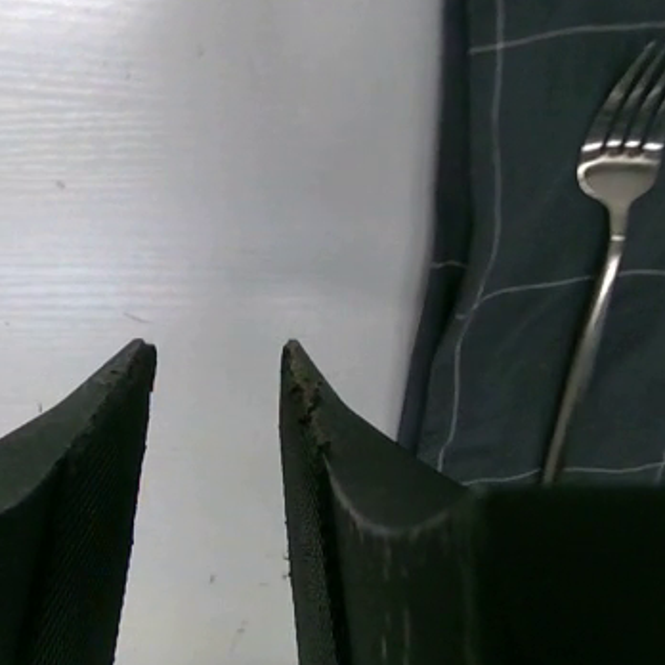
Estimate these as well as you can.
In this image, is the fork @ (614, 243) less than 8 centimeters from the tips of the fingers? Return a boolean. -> False
